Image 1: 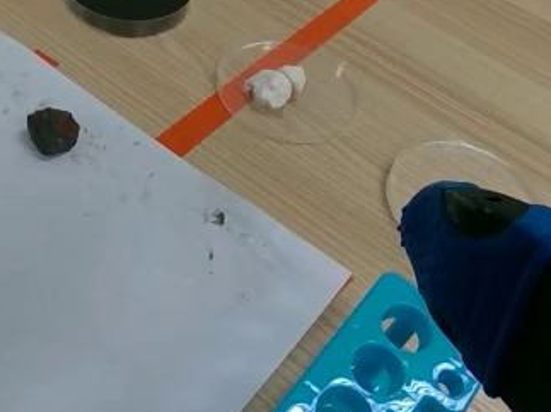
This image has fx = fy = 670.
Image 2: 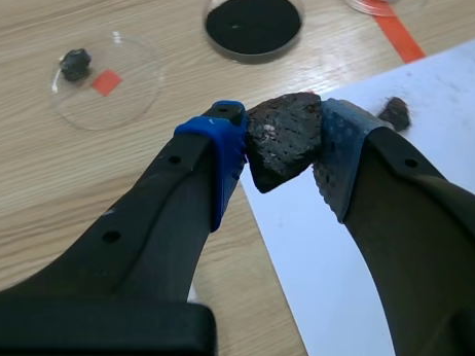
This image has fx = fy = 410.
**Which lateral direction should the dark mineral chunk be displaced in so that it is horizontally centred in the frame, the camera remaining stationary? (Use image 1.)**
Right

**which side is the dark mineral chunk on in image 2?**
Right

